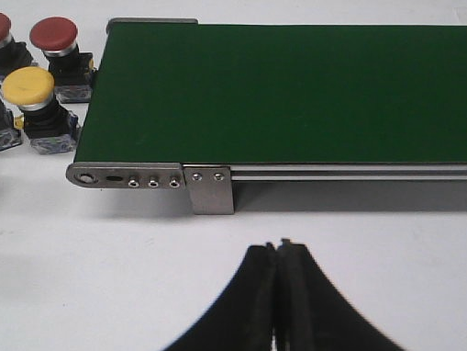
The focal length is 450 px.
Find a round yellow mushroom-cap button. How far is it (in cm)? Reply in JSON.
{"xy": [27, 85], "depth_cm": 34.6}
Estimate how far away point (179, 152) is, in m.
0.323
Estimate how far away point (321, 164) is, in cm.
32.3
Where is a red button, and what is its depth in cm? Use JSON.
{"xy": [53, 34], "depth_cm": 37.8}
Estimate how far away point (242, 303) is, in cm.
8.8
